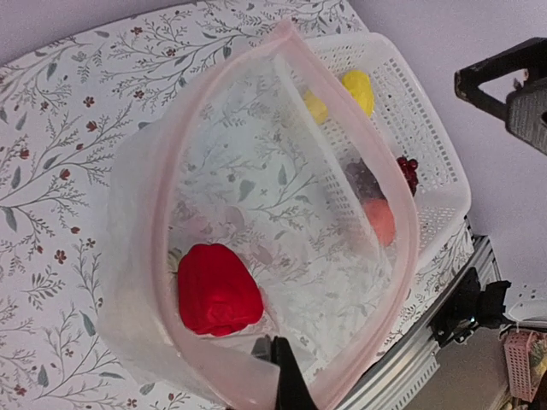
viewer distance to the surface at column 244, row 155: 16 inches
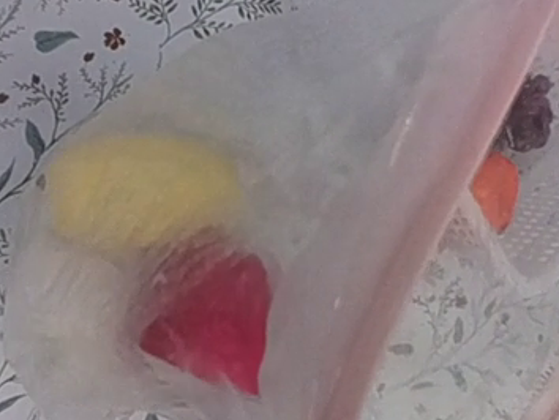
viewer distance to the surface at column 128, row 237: 11 inches
